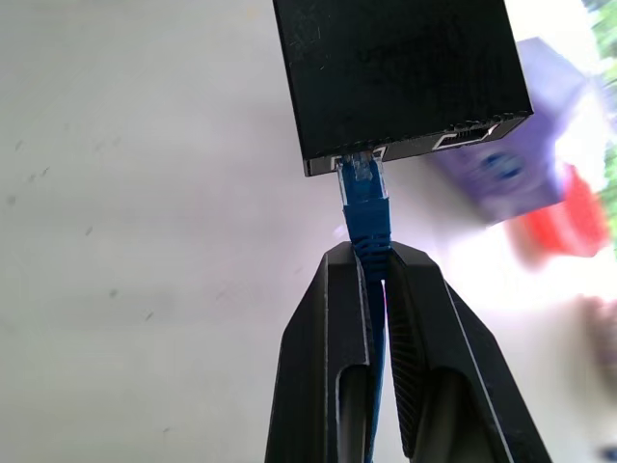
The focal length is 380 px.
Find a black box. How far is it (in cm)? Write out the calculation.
Location: (425, 72)
Opposite edges: (290, 88), (515, 47)
Apparent span = sqrt((515 - 290)^2 + (88 - 47)^2) = 229 px
True span ≈ 5.1 cm
Distance = focal length * true span / apparent span = 380 * 5.1 / 229 = 8.5 cm
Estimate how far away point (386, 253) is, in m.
0.090
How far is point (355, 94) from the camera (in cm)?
8.7
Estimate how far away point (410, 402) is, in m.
0.068
